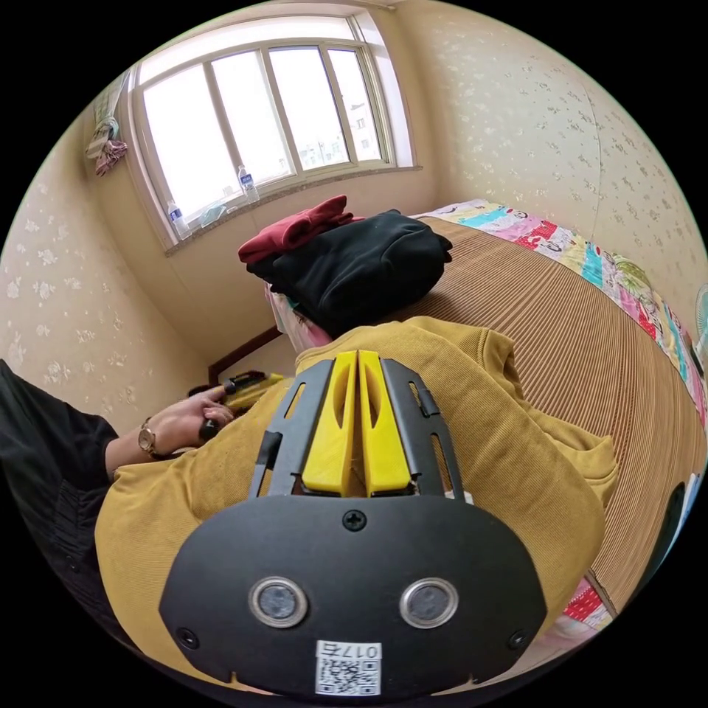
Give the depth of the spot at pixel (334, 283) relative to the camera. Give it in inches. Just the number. 14.5
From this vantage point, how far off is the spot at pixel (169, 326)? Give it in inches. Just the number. 41.0
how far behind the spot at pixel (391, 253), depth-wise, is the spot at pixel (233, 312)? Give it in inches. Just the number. 36.9
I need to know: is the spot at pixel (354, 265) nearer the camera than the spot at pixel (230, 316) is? yes
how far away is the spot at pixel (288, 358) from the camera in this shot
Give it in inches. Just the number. 56.3
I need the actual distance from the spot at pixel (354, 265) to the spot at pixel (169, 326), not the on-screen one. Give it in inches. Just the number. 55.3
